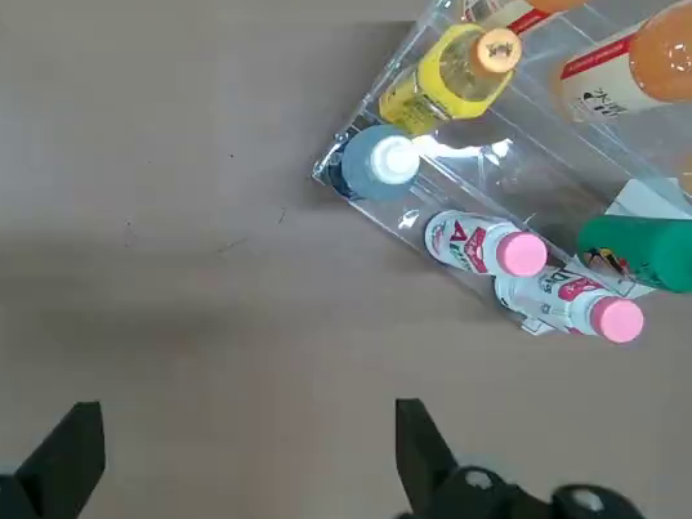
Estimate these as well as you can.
Lateral shift needed to align the end effector with the green bottle near (647,251) in centimeters? Number only. Count right as positive. -> 33.1
does the blue bottle near (375,168) fall within 15 centimetres of gripper tips
Reply YES or NO. -> NO
What is the depth gap between the gripper fingertips and the green bottle near (647,251), along the approach direction only in centimeters? Number only. -> 28.5
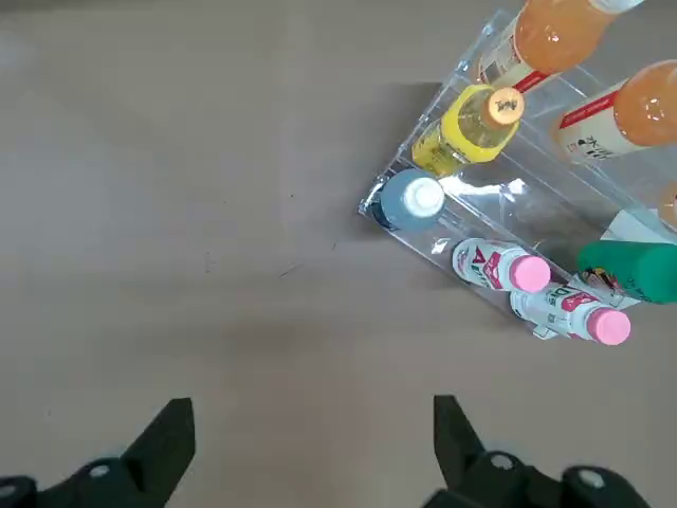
Lateral shift needed to align the end effector with the blue bottle near (409,201) in centimeters? Number only. Count right as positive. -> 7.7
does the cap near (530,272) fall within 60 centimetres of gripper tips
Reply YES or NO. -> YES
What is the depth gap between the gripper fingertips and the blue bottle near (409,201), along the approach direction only in centimeters? Number only. -> 26.2
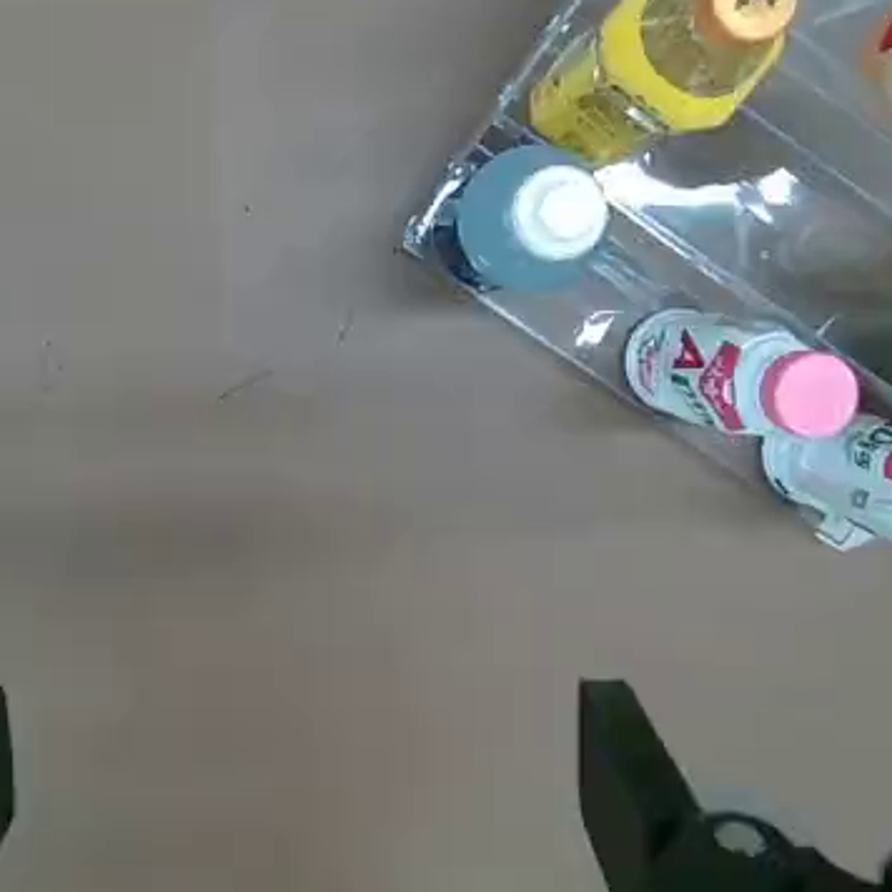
Lateral shift needed to align the end effector with the blue bottle near (522,226) in centimeters? Number only. Use signs: + is right. -> 7.7
What is the depth gap between the gripper fingertips and the blue bottle near (522,226), along the approach direction only in centimeters? Number only. -> 26.3
